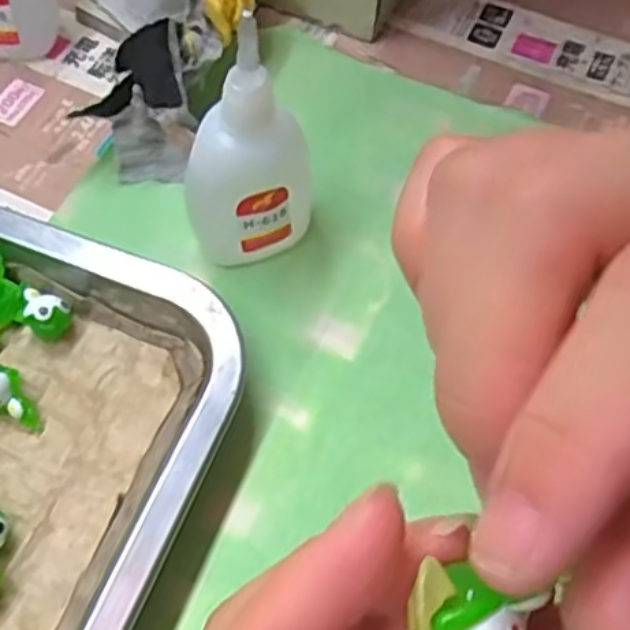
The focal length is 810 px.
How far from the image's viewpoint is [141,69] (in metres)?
0.293

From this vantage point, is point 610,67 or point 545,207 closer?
point 545,207

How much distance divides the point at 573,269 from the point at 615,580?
0.134ft

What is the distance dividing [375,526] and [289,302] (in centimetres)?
17.9

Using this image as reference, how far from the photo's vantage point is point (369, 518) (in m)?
0.116

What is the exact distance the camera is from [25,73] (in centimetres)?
34.1

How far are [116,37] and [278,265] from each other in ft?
0.449

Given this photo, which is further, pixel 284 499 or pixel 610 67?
pixel 610 67

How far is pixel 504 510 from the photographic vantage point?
0.106 m

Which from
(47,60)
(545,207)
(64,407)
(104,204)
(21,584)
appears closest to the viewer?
(545,207)

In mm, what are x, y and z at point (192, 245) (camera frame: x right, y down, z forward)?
(-46, -26, 299)

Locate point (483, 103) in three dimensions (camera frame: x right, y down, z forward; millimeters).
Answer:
(68, -86, 336)

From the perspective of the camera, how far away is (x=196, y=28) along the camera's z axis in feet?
1.044

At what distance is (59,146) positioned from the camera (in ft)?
1.060

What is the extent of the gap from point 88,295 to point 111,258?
1.6 centimetres

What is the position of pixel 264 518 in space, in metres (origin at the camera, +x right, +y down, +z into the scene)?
(-0.016, 0.063, 0.249)

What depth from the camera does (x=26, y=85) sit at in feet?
1.107

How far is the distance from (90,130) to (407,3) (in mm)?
155

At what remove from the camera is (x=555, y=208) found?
0.357 feet

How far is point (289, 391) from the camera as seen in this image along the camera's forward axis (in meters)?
0.274

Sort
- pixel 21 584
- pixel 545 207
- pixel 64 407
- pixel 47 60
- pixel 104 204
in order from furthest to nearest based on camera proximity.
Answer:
1. pixel 47 60
2. pixel 104 204
3. pixel 64 407
4. pixel 21 584
5. pixel 545 207

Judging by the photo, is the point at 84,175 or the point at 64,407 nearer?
the point at 64,407

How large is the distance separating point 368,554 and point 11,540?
16.6cm
